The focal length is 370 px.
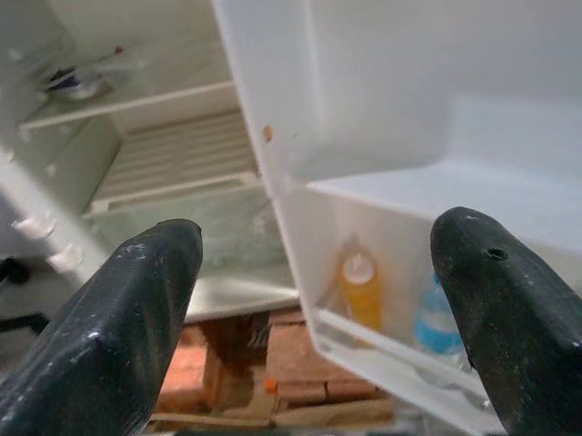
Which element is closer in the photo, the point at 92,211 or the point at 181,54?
the point at 181,54

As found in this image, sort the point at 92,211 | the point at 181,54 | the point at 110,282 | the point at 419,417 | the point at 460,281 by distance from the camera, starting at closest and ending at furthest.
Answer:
1. the point at 110,282
2. the point at 460,281
3. the point at 181,54
4. the point at 92,211
5. the point at 419,417

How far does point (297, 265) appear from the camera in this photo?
461mm

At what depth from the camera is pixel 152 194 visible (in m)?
0.65

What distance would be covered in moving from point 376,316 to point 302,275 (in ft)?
0.42

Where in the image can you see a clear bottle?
(440, 319)

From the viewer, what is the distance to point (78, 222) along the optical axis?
658mm

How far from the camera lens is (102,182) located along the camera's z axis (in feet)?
2.35

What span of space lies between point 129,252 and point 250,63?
26.0cm

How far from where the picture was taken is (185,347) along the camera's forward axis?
82.3cm

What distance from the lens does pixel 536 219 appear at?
27.6 cm

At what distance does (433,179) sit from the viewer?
328mm

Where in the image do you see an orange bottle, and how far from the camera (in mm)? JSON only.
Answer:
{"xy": [359, 292], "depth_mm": 494}

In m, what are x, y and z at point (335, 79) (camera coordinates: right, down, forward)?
(0.038, -0.128, 0.336)

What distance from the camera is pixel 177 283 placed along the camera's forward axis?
0.08 metres

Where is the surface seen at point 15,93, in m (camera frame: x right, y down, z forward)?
(-0.421, -0.195, 0.564)

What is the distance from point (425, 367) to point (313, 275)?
173 mm

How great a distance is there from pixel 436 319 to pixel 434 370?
70 mm

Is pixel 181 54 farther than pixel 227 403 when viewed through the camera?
No
